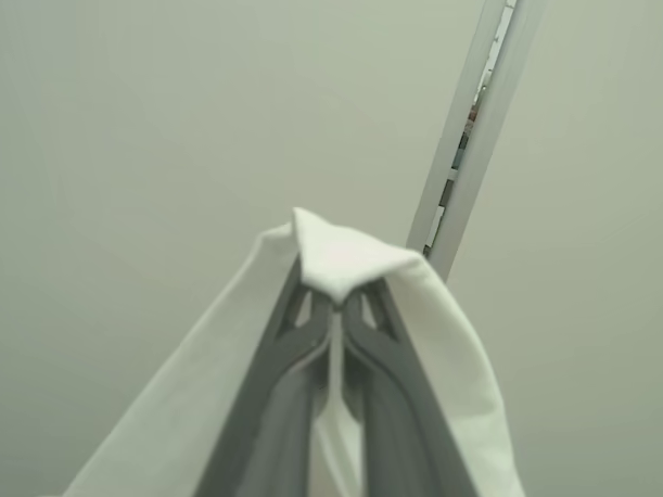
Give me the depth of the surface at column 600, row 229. 0.842m.
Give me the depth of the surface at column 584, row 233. 0.839m.
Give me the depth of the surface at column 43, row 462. 0.761m.
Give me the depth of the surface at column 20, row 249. 0.679m.
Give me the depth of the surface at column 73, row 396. 0.745m.
